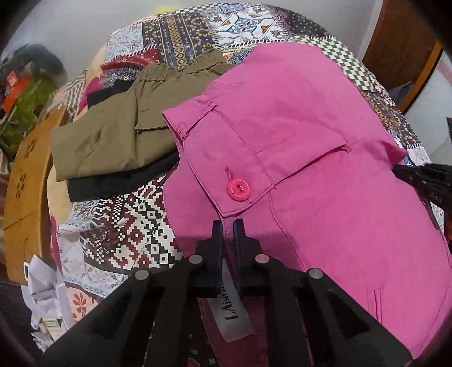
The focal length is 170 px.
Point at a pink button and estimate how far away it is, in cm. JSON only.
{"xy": [239, 190], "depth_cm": 10.7}
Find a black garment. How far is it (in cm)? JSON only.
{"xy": [118, 180], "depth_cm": 20.2}
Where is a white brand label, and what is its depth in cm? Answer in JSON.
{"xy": [231, 310], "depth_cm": 8.9}
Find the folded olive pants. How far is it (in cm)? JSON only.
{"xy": [113, 135], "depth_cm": 20.6}
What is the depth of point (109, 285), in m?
0.146
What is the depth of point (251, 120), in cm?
13.2
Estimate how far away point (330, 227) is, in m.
0.094
